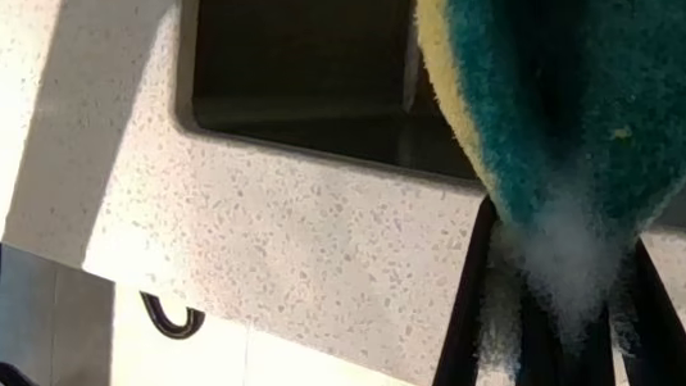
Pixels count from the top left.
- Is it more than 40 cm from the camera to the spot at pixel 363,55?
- yes
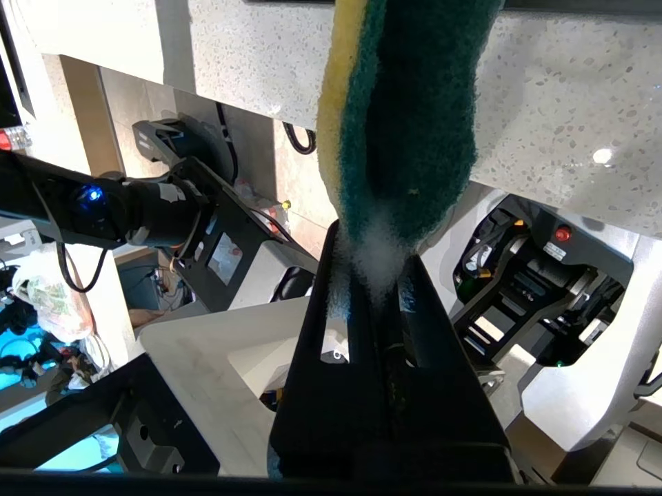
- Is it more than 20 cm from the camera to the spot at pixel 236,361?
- yes
